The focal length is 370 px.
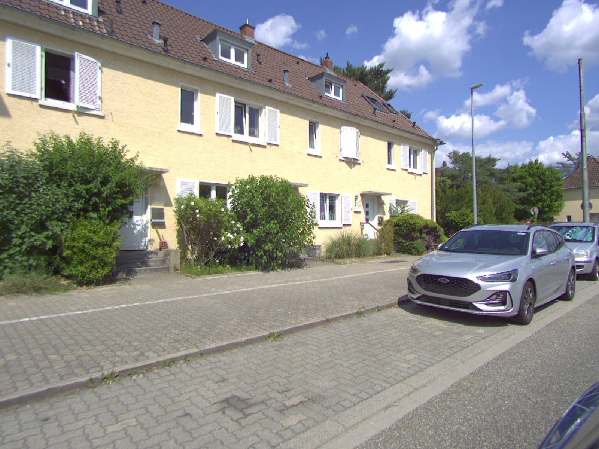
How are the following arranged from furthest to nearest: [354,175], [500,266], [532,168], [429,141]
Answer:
[532,168]
[429,141]
[354,175]
[500,266]

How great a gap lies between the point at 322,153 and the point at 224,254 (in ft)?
22.1

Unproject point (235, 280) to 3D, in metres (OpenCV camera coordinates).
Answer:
(-1.55, 1.30, 8.92)

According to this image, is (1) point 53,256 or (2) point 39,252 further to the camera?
(2) point 39,252

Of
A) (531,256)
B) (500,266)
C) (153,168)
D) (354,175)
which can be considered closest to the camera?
(500,266)

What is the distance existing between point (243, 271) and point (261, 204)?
2.06 meters

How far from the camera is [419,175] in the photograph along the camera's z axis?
68.9 feet

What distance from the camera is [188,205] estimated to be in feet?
33.0

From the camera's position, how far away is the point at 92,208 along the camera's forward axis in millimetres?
8370

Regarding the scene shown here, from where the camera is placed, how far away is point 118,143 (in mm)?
8605

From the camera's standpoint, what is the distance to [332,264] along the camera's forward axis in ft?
42.5

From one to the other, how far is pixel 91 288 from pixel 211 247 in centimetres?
446

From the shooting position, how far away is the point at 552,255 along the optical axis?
262 inches

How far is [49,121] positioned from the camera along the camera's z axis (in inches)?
360

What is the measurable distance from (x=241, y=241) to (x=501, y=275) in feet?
25.9

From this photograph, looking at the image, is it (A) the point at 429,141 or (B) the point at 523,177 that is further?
(B) the point at 523,177

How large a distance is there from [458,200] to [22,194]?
23.2 m

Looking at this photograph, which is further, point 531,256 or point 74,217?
point 74,217

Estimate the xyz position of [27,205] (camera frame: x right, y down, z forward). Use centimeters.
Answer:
(-518, -34, 688)

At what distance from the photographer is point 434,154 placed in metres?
22.0

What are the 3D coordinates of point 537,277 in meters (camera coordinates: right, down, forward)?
(3.65, 0.78, 5.86)

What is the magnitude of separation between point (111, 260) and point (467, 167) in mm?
47814

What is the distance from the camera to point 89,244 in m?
7.51
